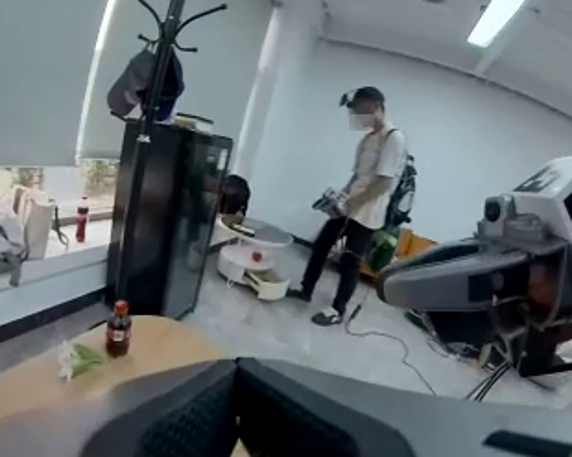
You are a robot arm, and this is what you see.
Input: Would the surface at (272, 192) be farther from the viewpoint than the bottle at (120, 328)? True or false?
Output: True.
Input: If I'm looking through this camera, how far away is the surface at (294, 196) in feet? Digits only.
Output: 11.6
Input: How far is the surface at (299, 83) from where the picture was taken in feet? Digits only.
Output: 10.1
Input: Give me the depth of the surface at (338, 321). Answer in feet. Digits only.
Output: 6.8
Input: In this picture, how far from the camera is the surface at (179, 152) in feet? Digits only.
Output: 3.5
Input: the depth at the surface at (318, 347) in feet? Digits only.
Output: 5.7
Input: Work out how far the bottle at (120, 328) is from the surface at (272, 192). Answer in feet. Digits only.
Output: 9.7
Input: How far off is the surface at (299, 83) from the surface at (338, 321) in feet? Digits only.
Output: 8.5
